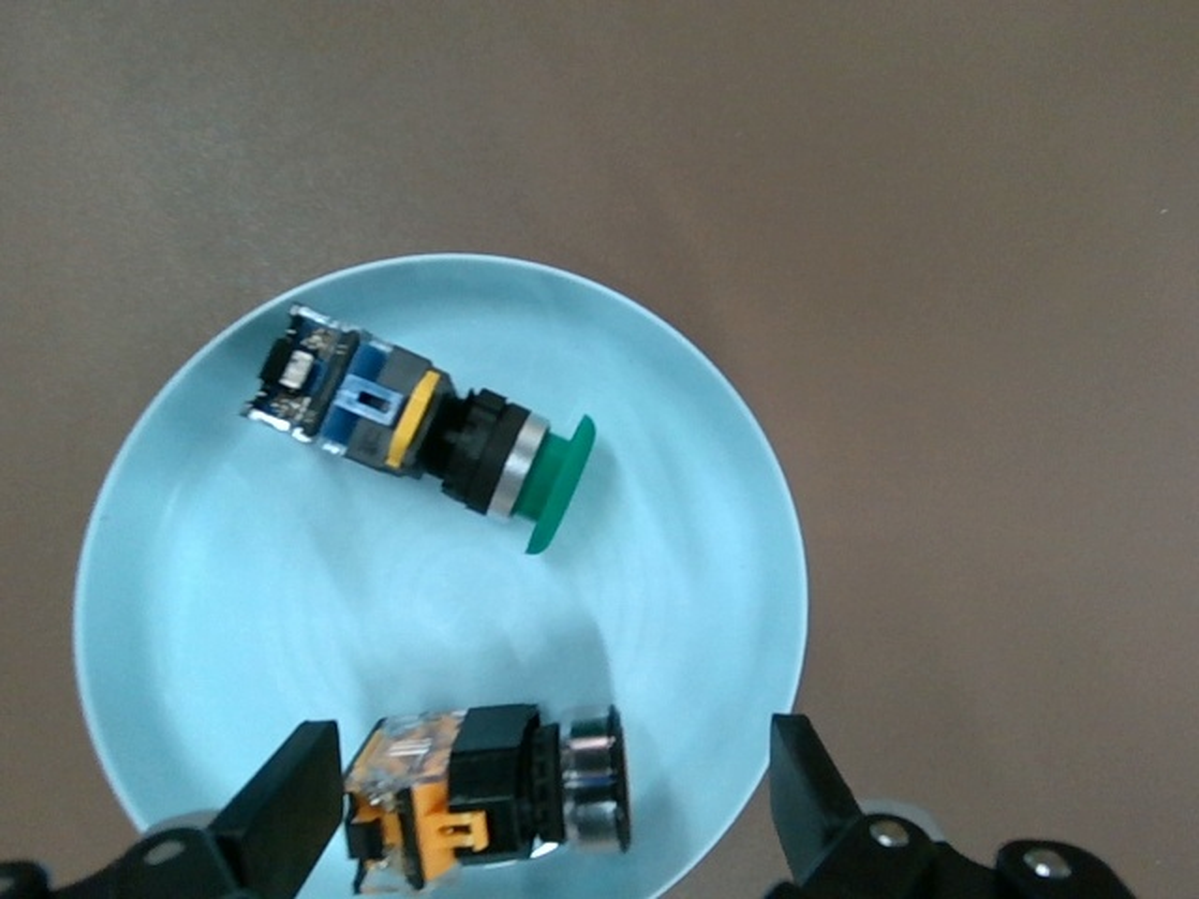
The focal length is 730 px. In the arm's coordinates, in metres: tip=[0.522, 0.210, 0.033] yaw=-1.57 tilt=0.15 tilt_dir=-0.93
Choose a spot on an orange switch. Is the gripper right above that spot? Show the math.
Orange switch: pixel (489, 787)
Spot straight below the gripper: (552, 676)
Error right in the picture ~ -0.017 m
Error up in the picture ~ -0.015 m
Picture right, in the arm's axes = (cos(yaw), sin(yaw)) = (cos(-1.57), sin(-1.57)) = (0.001, -1.000)
Picture up, in the arm's axes = (-sin(yaw), cos(yaw)) = (1.000, 0.001)
Move = error right * picture right + error up * picture up = -0.017 * (0.001, -1.000) + (-0.015) * (1.000, 0.001) = (-0.015, 0.017) m
Goal = tip + move = (0.522, 0.210) + (-0.015, 0.017) = (0.507, 0.227) m
Length of the move = sqrt((-0.015)**2 + 0.017**2) = 0.023 m
Lined up (within 0.02 m)? 0.023 >= 0.02, so no
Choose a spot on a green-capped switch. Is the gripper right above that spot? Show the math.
Green-capped switch: pixel (422, 431)
Spot straight below the gripper: (552, 676)
Error right in the picture ~ -0.031 m
Error up in the picture ~ 0.069 m
Picture right, in the arm's axes = (cos(yaw), sin(yaw)) = (cos(-1.57), sin(-1.57)) = (0.001, -1.000)
Picture up, in the arm's axes = (-sin(yaw), cos(yaw)) = (1.000, 0.001)
Move = error right * picture right + error up * picture up = -0.031 * (0.001, -1.000) + 0.069 * (1.000, 0.001) = (0.069, 0.031) m
Goal = tip + move = (0.522, 0.210) + (0.069, 0.031) = (0.591, 0.241) m
Length of the move = sqrt(0.069**2 + 0.031**2) = 0.076 m
Lined up (within 0.02 m)? 0.076 >= 0.02, so no
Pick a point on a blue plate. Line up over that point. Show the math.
Blue plate: pixel (208, 618)
Spot straight below the gripper: (552, 676)
Error right in the picture ~ -0.093 m
Error up in the picture ~ 0.021 m
Picture right, in the arm's axes = (cos(yaw), sin(yaw)) = (cos(-1.57), sin(-1.57)) = (0.001, -1.000)
Picture up, in the arm's axes = (-sin(yaw), cos(yaw)) = (1.000, 0.001)
Move = error right * picture right + error up * picture up = -0.093 * (0.001, -1.000) + 0.021 * (1.000, 0.001) = (0.021, 0.093) m
Goal = tip + move = (0.522, 0.210) + (0.021, 0.093) = (0.543, 0.303) m
Length of the move = sqrt(0.021**2 + 0.093**2) = 0.095 m
Lined up to begin with (within 0.02 m)? 0.095 >= 0.02, so no
